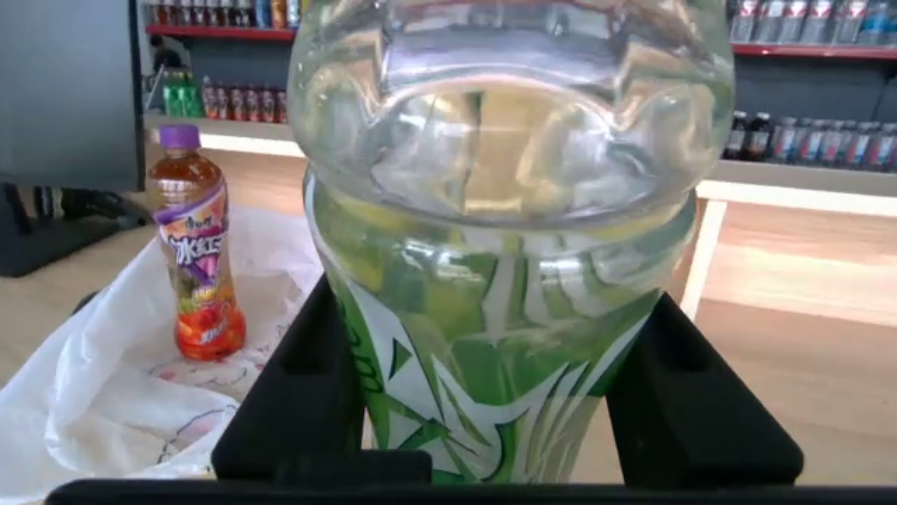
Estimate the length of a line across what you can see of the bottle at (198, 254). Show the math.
Real size ≈ 21.9 cm
Edges: (175, 126), (218, 357)
Size in the image = √((218 - 175)² + (357 - 126)²) = 235 px
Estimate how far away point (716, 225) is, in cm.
48.1
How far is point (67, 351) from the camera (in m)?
0.368
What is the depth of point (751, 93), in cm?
176.9
